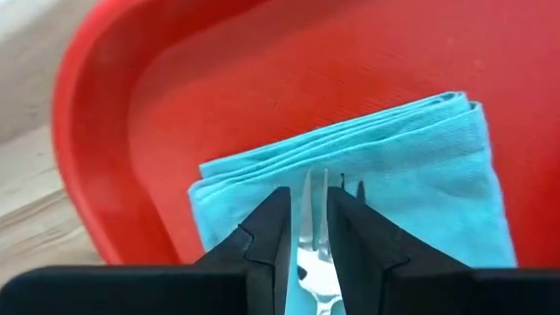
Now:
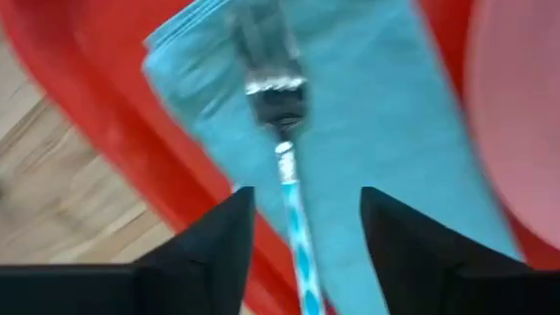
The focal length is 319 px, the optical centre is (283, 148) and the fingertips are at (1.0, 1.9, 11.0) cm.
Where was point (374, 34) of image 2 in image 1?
[456, 230]
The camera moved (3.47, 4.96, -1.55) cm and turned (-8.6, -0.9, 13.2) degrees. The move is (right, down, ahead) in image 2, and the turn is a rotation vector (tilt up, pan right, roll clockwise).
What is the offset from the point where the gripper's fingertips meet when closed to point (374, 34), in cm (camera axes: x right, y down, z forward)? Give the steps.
Same point in image 1: (456, 230)
Lens distortion: small
With the camera's turn undone = (456, 230) rotated by (8.6, 0.9, -13.2) degrees = (468, 140)
Shift in y = 140 - 34 = 106 px
Pixels from centre = 140 - 148 = -8 px
Depth = (focal length * move down - pixels from centre * move ahead) / shift = (319 * 4.96 - (-8) * (-1.55)) / 106 = (1582.24 - 12.4) / 106 = 1569.84 / 106 = 14.8 cm
Right of the camera = (x - centre x) * depth / focal length = (374 - 283) * 14.8 / 319 = 4.2 cm
Down from the camera = (y - centre y) * depth / focal length = (34 - 148) * 14.8 / 319 = -5.3 cm
From the fingertips = (right, down, depth) - fingertips = (4.2, -5.3, 14.8) - (1.0, 1.9, 11.0) = (3.2, -7.2, 3.8) cm
If I closed now, would that point be between the fingertips? no
